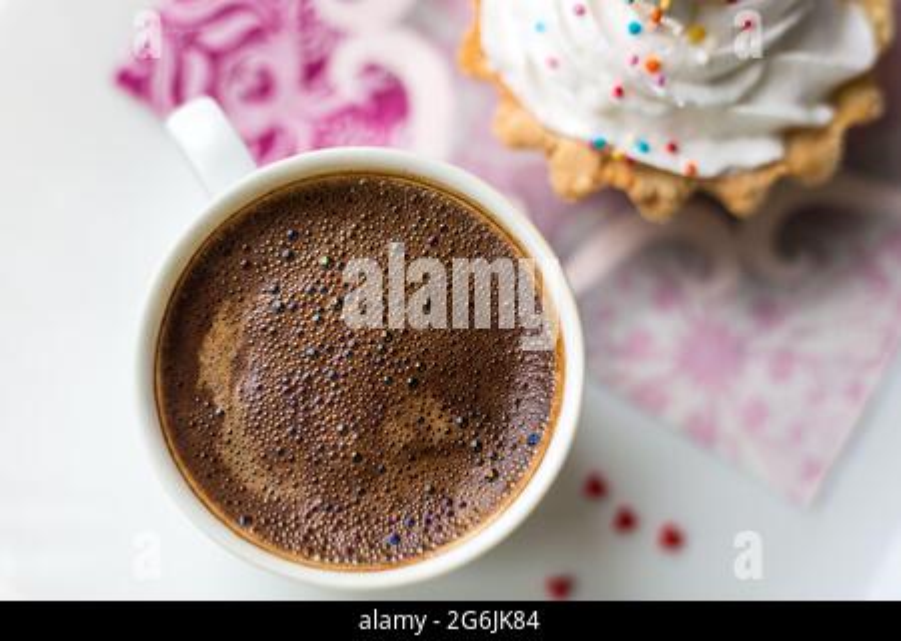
Q1. i wonder if the white coffee cup is wider than 20 cm
A1. Nope.

